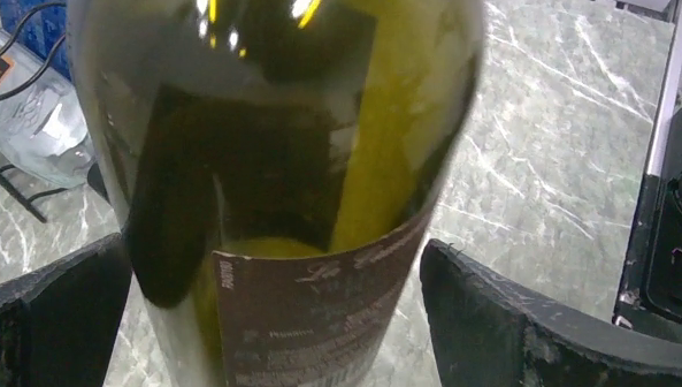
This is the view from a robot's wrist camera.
1. What's the camera's distance to the surface at <61, 129>? Answer in centimetres.
33.5cm
2. How much distance separates the camera from the surface at <628, 42>? Answer in centimetres.
50.2cm
3. What's the spatial distance between the surface at <245, 106> and the surface at <628, 42>? Answer in centimetres.
53.7cm
